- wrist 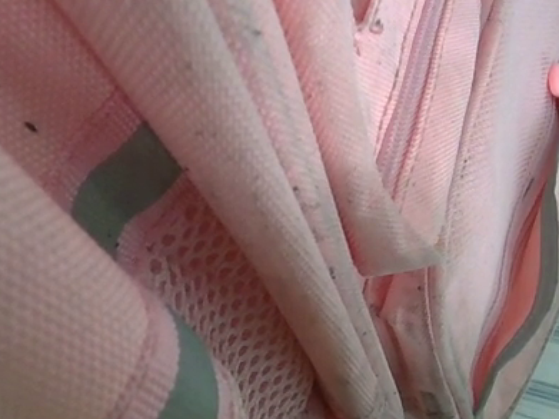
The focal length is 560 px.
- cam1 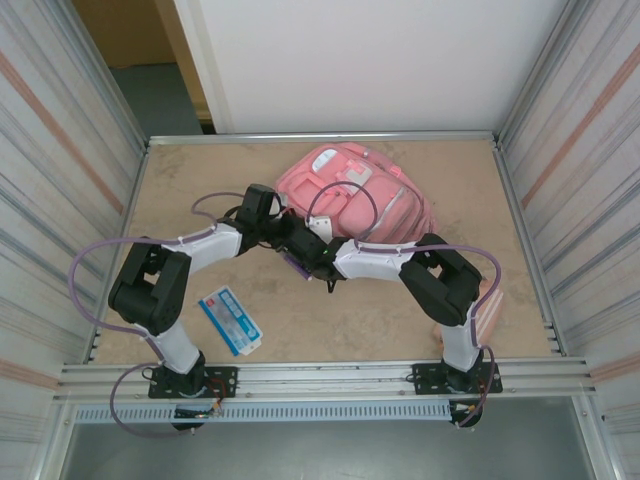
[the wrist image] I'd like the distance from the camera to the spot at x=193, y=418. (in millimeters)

59

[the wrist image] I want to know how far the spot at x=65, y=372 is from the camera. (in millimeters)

49

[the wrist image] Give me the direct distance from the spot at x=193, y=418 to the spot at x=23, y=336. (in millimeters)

21

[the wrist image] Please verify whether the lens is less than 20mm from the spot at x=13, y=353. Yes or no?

No

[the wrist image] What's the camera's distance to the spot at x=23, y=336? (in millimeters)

47

